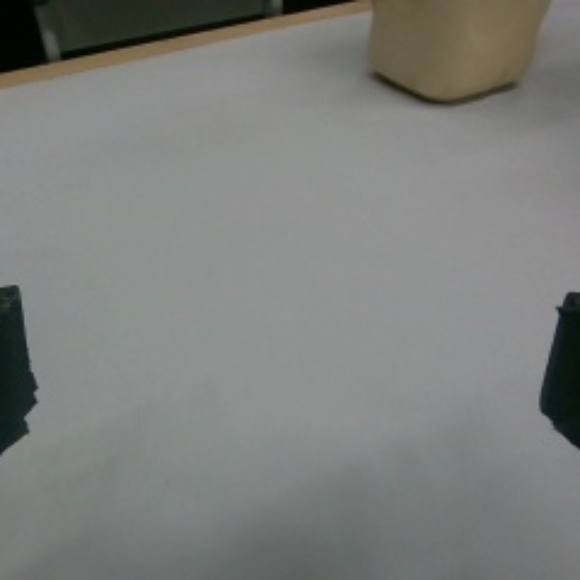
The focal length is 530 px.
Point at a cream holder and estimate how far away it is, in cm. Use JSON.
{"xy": [455, 47], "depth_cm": 29.3}
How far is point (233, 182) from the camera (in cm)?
26.5
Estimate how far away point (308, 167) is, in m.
0.272
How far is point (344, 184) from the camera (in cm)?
25.9
